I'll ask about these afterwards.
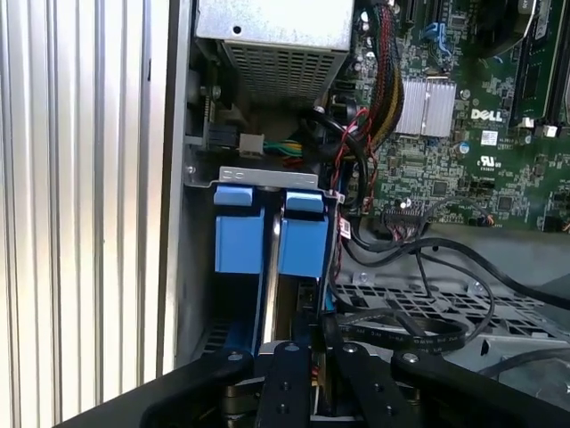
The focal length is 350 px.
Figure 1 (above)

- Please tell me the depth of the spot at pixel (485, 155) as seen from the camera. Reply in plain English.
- The depth of the spot at pixel (485, 155) is 29.5 cm.
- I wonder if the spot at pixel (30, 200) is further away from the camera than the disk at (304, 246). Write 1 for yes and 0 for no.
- 1
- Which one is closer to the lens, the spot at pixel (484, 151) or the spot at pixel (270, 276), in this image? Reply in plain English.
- From the camera's viewpoint, the closer of the spot at pixel (484, 151) and the spot at pixel (270, 276) is the spot at pixel (270, 276).
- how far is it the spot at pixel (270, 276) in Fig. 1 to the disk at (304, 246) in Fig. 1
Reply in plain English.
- The actual distance between the spot at pixel (270, 276) in Fig. 1 and the disk at (304, 246) in Fig. 1 is close to 2.3 cm.
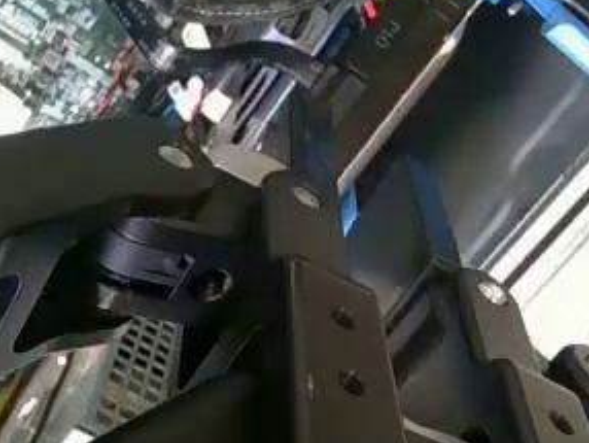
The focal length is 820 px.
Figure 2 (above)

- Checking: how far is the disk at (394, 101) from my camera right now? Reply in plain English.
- The depth of the disk at (394, 101) is 20.7 cm.
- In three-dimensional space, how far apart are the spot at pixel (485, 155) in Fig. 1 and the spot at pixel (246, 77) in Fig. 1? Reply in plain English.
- From the spot at pixel (485, 155) in Fig. 1 to the spot at pixel (246, 77) in Fig. 1 it is 21.9 cm.
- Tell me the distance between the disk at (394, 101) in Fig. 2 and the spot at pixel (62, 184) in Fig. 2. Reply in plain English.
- As the crow flies, the disk at (394, 101) in Fig. 2 to the spot at pixel (62, 184) in Fig. 2 is 12.5 cm.
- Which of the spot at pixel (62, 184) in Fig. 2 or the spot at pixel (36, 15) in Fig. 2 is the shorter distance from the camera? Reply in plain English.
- Of the spot at pixel (62, 184) in Fig. 2 and the spot at pixel (36, 15) in Fig. 2, nearest the camera position is the spot at pixel (62, 184) in Fig. 2.
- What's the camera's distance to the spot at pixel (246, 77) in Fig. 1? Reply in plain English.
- The distance between the lens and the spot at pixel (246, 77) in Fig. 1 is 19.0 cm.
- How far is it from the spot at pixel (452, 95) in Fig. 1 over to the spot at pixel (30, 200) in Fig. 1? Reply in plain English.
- Taking depth into account, the spot at pixel (452, 95) in Fig. 1 and the spot at pixel (30, 200) in Fig. 1 are 36.5 cm apart.
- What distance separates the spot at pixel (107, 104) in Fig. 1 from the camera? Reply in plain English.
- As far as I can tell, the spot at pixel (107, 104) in Fig. 1 is 29.8 cm from the camera.
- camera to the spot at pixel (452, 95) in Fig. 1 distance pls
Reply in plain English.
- Looking through the camera, the spot at pixel (452, 95) in Fig. 1 is about 28.0 cm away.
